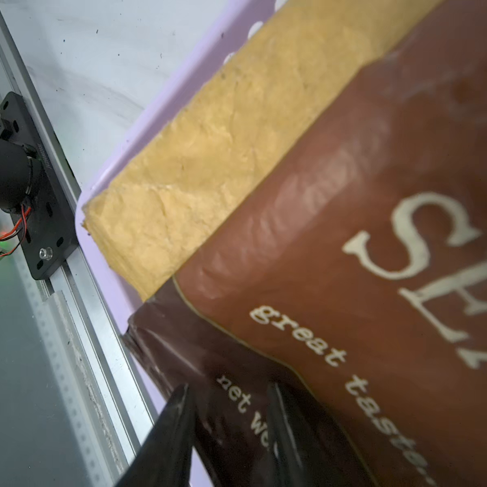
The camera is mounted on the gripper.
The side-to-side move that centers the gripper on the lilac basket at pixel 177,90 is 2.4 cm to the left.
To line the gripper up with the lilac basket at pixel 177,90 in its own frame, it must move 9.1 cm up.
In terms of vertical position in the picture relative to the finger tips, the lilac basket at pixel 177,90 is further up.
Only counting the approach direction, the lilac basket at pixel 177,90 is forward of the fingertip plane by 7.3 cm.
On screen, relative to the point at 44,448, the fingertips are higher.
